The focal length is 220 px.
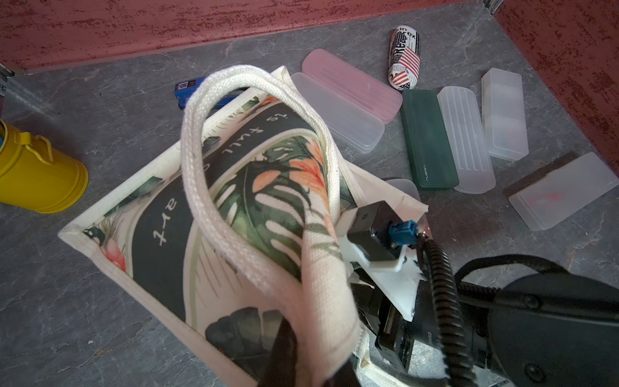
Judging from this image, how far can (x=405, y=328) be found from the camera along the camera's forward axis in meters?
0.184

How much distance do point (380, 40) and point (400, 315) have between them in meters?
0.557

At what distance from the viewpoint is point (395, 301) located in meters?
0.161

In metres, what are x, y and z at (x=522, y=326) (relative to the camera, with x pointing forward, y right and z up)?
(0.107, 0.106, -0.062)

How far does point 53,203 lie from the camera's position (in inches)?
13.06

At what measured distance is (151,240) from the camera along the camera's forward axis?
5.87 inches

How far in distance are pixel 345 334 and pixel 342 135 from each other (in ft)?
1.230

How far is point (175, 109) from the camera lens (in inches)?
16.63

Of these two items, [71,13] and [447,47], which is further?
[447,47]

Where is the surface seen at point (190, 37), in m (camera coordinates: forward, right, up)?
(0.491, -0.264, 0.328)

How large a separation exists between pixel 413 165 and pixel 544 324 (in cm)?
32.4

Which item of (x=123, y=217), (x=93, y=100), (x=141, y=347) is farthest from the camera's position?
(x=93, y=100)

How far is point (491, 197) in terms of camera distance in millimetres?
402

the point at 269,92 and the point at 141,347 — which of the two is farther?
the point at 141,347

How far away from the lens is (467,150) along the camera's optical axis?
0.406 meters

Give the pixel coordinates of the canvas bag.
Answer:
[160,214]

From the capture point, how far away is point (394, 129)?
43.7cm

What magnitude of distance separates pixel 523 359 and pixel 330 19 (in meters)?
0.653
